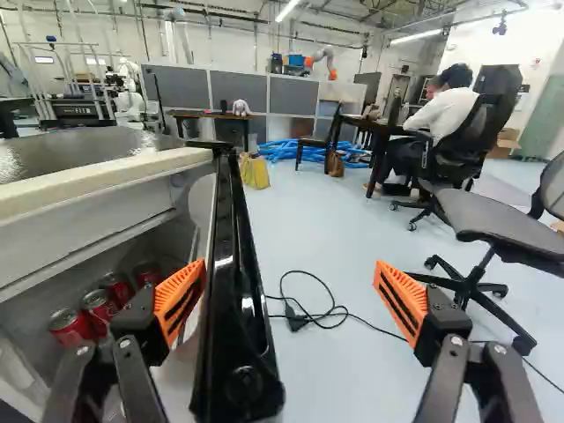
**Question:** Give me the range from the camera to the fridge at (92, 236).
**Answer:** 0.37 m.

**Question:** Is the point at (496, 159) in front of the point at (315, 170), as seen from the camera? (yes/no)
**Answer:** No.

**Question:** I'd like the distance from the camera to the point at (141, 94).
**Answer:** 2.69 m.

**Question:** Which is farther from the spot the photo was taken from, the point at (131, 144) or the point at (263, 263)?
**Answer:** The point at (263, 263).

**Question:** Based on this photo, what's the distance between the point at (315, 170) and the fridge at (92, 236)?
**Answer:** 3.00 m.

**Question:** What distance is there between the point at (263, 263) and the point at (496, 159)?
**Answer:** 6.57 m.

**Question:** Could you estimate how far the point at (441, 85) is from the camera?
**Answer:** 1.73 m.

